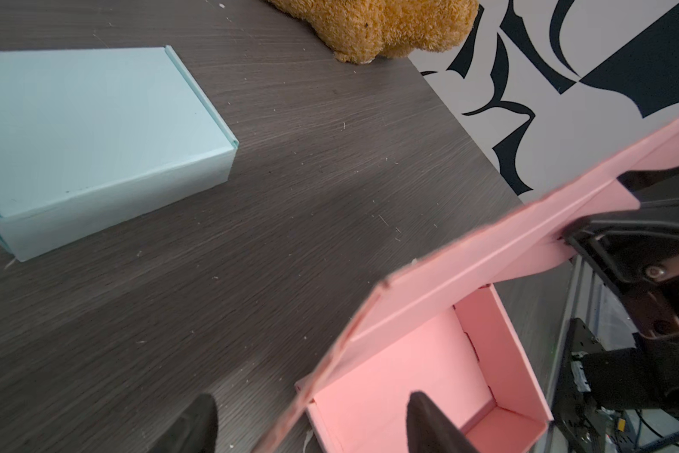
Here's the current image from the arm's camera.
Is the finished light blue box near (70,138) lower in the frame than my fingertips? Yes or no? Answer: No.
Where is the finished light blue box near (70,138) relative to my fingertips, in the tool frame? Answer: 13.9 centimeters left / 6.4 centimeters up / 12.0 centimeters forward.
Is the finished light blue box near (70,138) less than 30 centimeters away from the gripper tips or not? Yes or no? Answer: Yes.
